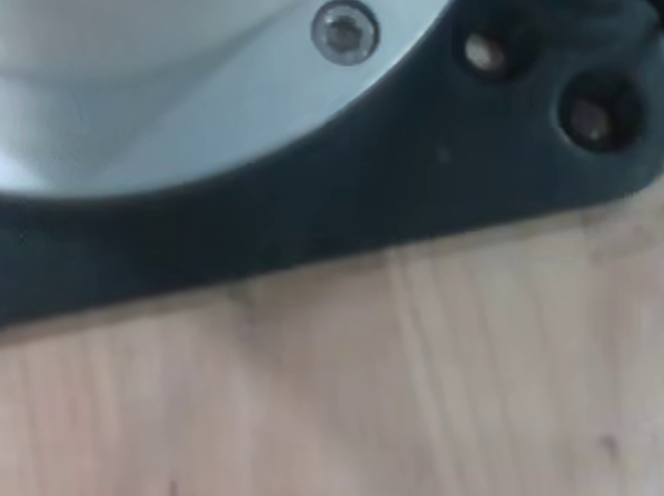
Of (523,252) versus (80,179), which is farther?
(523,252)

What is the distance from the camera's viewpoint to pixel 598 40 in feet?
0.605

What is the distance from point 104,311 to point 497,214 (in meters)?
0.054

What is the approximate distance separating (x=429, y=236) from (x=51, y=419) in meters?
0.055

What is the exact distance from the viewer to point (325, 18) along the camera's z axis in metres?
0.170

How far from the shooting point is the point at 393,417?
7.15 inches

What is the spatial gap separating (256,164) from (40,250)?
0.030 metres

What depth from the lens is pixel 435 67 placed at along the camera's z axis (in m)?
0.181

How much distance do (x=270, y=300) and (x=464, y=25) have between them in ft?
0.150

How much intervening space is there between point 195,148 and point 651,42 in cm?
6.5

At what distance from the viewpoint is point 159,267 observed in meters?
0.175

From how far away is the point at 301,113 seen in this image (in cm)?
16.8

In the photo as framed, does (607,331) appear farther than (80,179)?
Yes

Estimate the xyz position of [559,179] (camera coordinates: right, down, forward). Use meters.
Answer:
(0.031, -0.009, 0.182)

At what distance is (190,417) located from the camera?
7.02 inches

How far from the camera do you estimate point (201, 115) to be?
0.166 metres

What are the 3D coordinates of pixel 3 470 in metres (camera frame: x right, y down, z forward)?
(-0.043, 0.029, 0.175)

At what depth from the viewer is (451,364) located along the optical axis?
0.183 meters

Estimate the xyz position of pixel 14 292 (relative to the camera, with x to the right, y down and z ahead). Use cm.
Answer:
(-4.1, 0.6, 17.3)

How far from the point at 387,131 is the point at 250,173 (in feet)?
0.064
